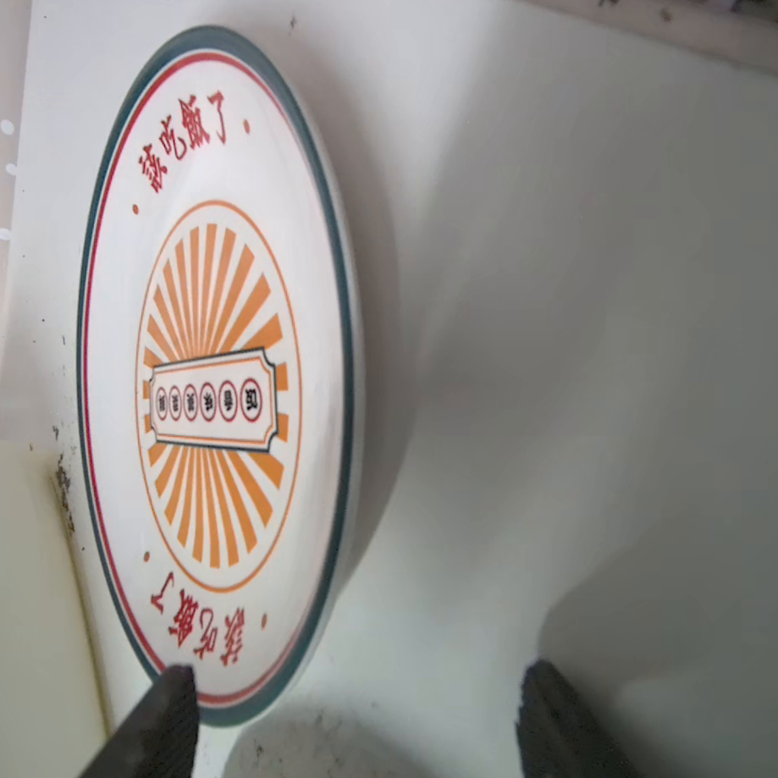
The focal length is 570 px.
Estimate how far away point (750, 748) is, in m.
0.07
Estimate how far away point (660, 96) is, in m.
0.08
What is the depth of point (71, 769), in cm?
24.1
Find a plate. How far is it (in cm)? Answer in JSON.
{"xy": [218, 351], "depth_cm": 17.3}
